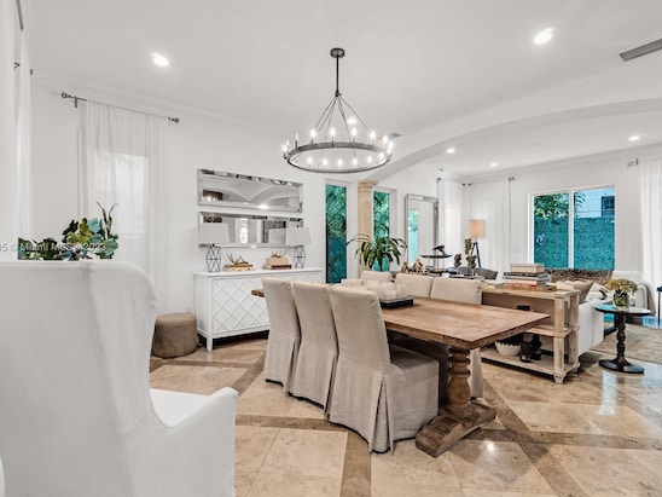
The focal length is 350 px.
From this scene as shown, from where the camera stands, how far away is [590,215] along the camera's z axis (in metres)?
6.71

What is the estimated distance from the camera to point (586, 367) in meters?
3.32

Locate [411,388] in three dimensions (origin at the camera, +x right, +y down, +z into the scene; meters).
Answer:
(0.49, 0.84, 2.09)

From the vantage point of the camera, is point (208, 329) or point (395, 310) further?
point (208, 329)

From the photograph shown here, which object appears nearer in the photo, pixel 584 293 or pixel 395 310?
pixel 395 310

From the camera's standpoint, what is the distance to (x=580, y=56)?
301cm

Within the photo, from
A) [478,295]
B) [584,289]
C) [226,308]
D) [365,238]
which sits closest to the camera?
[478,295]

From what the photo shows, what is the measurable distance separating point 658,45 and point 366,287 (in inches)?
125

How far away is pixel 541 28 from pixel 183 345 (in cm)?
431

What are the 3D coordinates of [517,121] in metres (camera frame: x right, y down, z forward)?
(2.12, -1.44, 3.91)

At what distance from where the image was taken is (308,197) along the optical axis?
5.32 m

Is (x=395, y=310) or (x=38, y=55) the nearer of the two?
(x=395, y=310)

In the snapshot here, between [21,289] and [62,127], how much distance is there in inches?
137

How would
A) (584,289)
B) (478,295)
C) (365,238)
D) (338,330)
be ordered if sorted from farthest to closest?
1. (365,238)
2. (584,289)
3. (478,295)
4. (338,330)

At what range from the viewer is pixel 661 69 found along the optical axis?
304cm

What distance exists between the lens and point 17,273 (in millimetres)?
913

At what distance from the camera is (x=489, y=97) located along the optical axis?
3816 mm

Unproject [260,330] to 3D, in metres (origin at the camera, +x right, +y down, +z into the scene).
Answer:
(-0.88, 1.03, 4.38)

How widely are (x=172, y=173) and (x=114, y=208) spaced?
0.76 meters

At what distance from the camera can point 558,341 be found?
293cm

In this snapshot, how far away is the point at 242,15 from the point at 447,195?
20.5ft

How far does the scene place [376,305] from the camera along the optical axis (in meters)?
1.94

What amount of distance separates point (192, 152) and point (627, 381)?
504 centimetres
